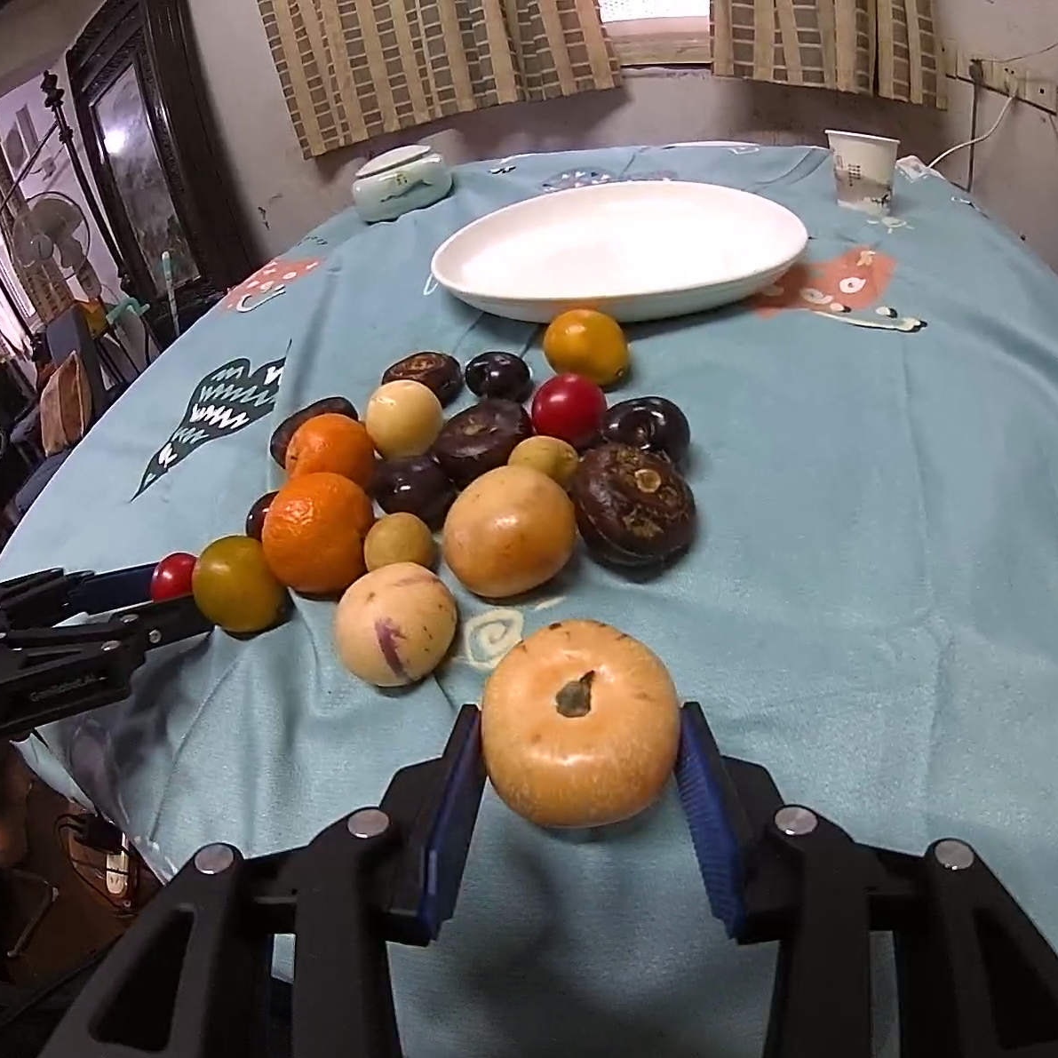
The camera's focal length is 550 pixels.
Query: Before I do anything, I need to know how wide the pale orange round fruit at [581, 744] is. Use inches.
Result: Approx. 1.7 in.
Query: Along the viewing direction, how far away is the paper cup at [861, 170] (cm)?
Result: Approx. 33.9 cm.
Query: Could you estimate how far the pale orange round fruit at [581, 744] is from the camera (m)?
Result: Approx. 0.104 m.
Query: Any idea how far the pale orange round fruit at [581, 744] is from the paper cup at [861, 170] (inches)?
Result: Approx. 20.8 in.
